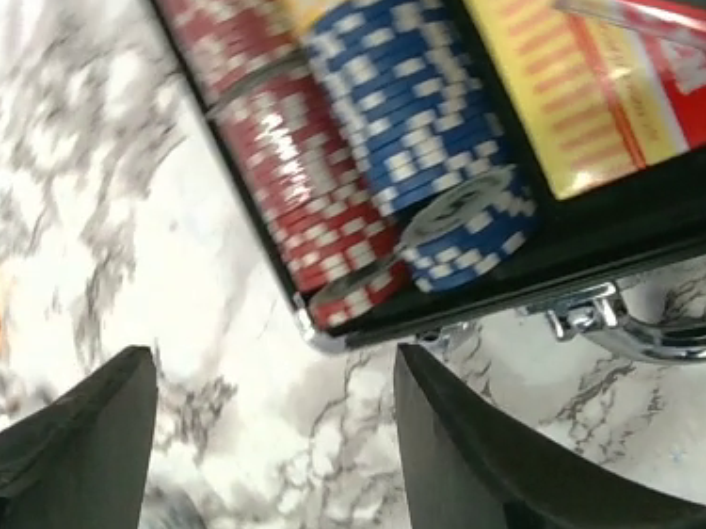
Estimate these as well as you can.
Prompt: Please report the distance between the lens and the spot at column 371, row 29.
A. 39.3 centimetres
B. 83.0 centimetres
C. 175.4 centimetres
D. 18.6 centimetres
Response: D

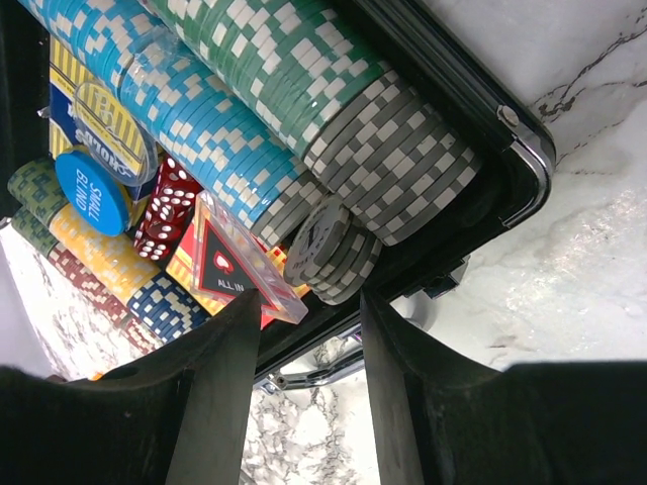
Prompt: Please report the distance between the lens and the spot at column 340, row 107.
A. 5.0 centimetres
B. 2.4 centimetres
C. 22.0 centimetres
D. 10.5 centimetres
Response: D

